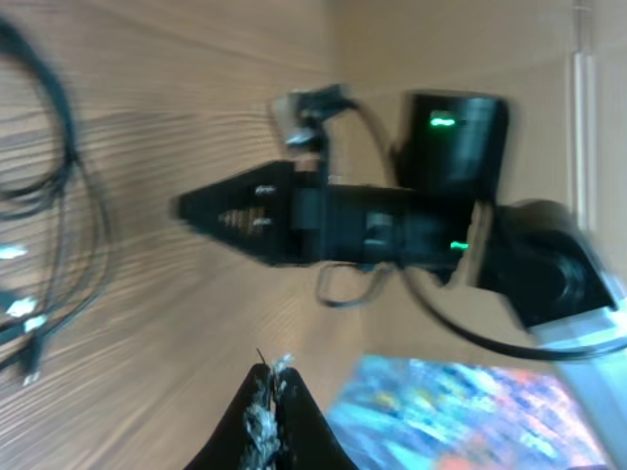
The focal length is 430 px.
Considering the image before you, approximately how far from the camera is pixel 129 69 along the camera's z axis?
40.3 cm

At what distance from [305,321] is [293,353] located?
0.06m

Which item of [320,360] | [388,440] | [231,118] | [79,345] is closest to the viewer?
[79,345]

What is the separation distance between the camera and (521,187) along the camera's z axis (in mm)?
840

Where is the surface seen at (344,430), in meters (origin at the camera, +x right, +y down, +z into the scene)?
(0.082, 0.534, 1.165)

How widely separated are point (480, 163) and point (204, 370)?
0.38m

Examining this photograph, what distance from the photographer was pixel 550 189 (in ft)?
2.70

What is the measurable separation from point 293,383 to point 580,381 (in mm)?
283

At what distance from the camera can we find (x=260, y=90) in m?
0.63

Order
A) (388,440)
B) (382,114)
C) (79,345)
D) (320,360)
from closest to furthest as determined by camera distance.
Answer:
(79,345) → (320,360) → (382,114) → (388,440)

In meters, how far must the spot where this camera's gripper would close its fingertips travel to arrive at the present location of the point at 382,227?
0.21

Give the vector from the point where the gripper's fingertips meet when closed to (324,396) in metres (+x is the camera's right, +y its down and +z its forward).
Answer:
(0.028, 0.270, 0.707)

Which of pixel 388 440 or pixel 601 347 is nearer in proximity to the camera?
pixel 601 347

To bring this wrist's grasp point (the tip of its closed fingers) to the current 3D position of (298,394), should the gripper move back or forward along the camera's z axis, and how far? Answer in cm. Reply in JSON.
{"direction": "back", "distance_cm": 1.8}

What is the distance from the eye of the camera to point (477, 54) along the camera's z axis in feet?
2.67

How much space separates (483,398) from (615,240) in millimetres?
432

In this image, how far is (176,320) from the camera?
451 mm

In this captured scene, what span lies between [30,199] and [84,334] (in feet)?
0.40

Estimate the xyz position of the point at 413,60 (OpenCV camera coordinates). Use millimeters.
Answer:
(196, -346, 858)

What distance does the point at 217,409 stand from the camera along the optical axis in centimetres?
51.0

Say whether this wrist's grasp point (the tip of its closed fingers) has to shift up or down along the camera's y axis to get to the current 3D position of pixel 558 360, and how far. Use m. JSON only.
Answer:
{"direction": "down", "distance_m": 0.048}

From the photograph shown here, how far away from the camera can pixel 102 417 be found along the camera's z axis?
1.180 feet

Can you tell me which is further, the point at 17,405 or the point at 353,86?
the point at 353,86

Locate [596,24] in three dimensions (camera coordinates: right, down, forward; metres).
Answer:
(0.468, -0.350, 0.739)

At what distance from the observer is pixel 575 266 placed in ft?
0.86

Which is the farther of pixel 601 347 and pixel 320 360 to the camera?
pixel 320 360

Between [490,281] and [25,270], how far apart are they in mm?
331
